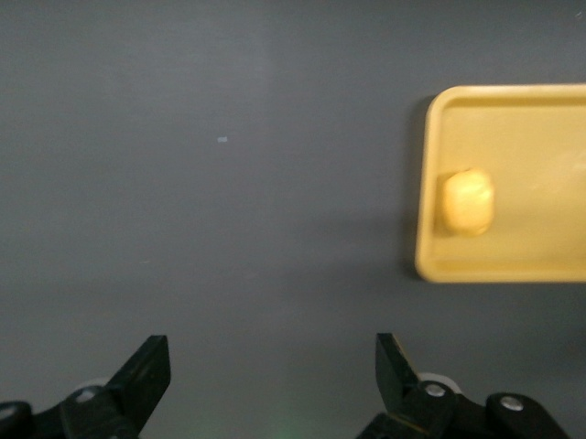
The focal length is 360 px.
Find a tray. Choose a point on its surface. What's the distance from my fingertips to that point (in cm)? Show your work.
Where the fingertips would meet: at (273, 357), depth ≈ 16.4 cm
Tray: at (517, 133), depth ≈ 47.8 cm
Forward = object depth - fingertip depth = 47.8 - 16.4 = 31.4 cm
Right of the fingertips ≈ 31.2 cm
Down from the fingertips ≈ -18.5 cm
Distance = sqrt(forward^2 + right^2 + down^2) = sqrt(31.4^2 + 31.2^2 + (-18.5)^2) = 48.0 cm
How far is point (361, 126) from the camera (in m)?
0.480
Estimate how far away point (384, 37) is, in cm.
45.3
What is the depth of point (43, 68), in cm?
46.7
